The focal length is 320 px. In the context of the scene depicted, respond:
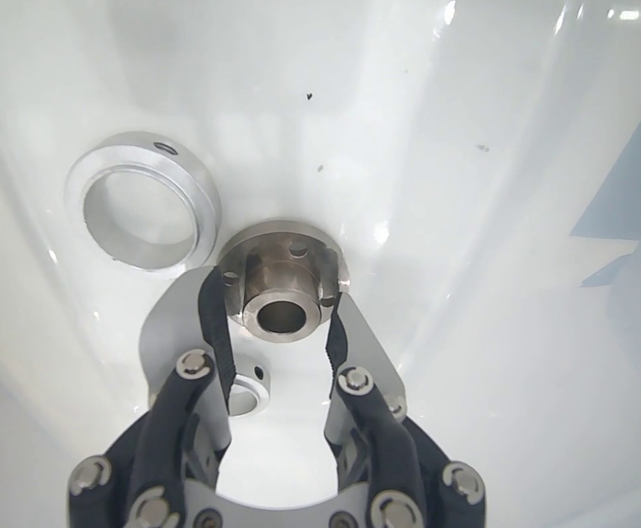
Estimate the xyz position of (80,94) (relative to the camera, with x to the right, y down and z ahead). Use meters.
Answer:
(-0.070, -0.051, 0.089)

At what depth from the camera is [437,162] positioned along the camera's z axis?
116 mm

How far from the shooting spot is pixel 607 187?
0.130 m

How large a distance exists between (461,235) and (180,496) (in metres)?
0.128

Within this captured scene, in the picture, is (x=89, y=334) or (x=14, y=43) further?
(x=89, y=334)

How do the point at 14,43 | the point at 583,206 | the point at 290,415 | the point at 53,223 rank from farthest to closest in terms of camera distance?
the point at 290,415 → the point at 583,206 → the point at 53,223 → the point at 14,43

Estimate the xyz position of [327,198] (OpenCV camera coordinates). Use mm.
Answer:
(2, -23, 118)

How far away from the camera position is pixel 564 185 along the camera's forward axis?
12.7 centimetres

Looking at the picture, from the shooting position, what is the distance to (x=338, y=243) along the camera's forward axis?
128mm

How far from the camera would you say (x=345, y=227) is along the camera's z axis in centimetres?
12.5

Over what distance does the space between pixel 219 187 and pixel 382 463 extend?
0.095 metres

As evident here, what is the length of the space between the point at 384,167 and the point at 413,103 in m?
0.020

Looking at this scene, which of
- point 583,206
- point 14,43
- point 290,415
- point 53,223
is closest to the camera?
point 14,43

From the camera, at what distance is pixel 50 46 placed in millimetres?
81

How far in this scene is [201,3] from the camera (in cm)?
8.2

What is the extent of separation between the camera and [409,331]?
0.545 ft

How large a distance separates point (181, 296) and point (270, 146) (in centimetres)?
5.6

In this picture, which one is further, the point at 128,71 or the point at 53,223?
the point at 53,223

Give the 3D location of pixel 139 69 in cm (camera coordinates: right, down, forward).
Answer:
(-5.0, -5.5, 8.8)

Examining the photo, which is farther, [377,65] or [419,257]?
[419,257]

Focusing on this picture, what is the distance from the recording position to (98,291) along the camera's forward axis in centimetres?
13.1

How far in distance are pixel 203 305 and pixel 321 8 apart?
0.087 metres

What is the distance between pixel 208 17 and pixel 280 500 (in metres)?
0.420
